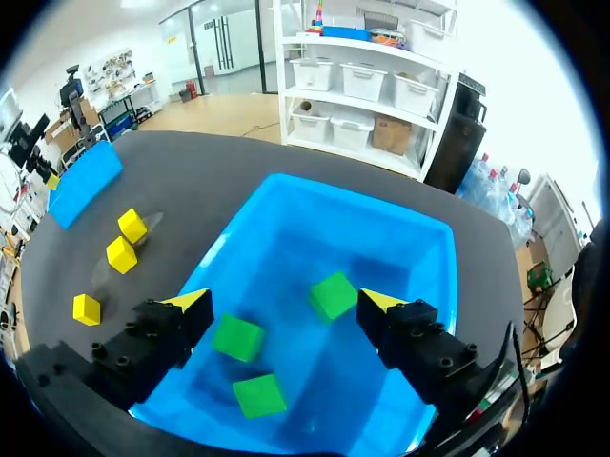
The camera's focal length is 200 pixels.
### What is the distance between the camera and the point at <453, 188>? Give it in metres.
1.188 metres

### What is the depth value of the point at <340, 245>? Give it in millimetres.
195 millimetres

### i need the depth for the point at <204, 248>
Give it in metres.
0.211 metres

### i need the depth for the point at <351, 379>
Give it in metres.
0.126 metres

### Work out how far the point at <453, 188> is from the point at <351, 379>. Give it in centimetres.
164.7 centimetres

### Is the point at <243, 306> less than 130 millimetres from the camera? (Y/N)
N

